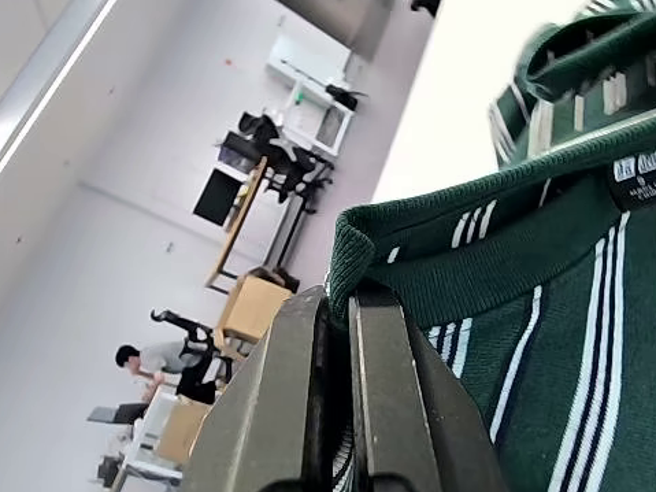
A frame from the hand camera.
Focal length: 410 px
estimated 3D distance, the point at column 599, row 281 to the point at column 525, row 337: 3.1 cm
distance from camera to the point at column 485, row 241: 10.8 cm
the point at column 632, row 313 camera distance: 12.0 cm
depth gap the point at column 599, row 281 vs the point at column 296, row 328: 4.9 cm
camera depth of the point at column 525, row 337: 11.2 cm
viewer distance to the point at column 410, row 348: 6.7 cm
the point at column 359, row 258 z distance from camera: 8.3 cm
